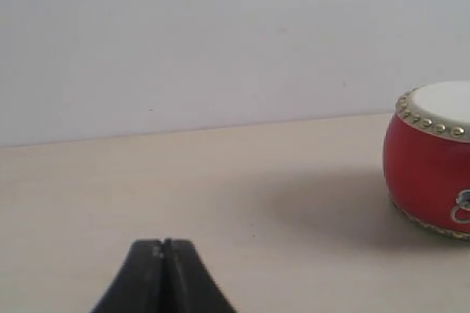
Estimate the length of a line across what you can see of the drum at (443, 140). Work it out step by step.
True span ≈ 13.0 cm
Edges: (443, 82), (443, 233)
Span in pixels = 233 − 82 = 151 px
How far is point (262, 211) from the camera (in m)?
0.50
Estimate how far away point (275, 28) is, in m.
0.65
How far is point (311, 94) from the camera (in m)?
0.69
